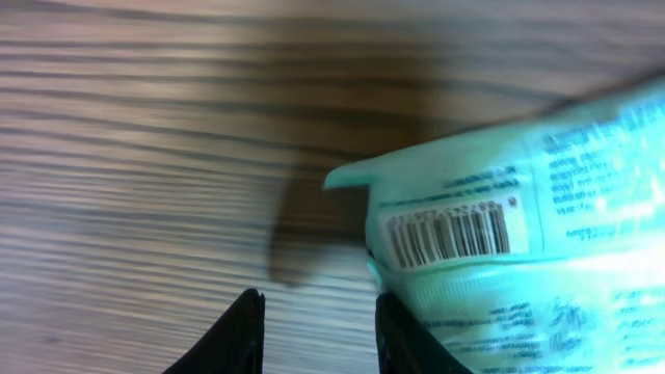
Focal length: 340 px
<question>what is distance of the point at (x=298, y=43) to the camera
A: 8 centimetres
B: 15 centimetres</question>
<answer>A</answer>
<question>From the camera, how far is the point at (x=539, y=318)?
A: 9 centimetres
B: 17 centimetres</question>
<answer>A</answer>
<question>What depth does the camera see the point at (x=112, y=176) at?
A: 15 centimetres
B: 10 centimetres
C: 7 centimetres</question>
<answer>B</answer>
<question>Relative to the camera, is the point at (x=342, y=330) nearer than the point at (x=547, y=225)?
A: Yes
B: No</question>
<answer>B</answer>
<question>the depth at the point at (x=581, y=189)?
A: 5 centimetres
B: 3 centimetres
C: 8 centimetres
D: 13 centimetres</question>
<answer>C</answer>
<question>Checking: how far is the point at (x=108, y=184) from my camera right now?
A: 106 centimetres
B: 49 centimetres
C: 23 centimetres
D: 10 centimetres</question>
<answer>D</answer>
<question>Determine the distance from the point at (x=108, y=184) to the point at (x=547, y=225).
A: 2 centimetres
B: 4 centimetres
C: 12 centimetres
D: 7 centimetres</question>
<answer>C</answer>
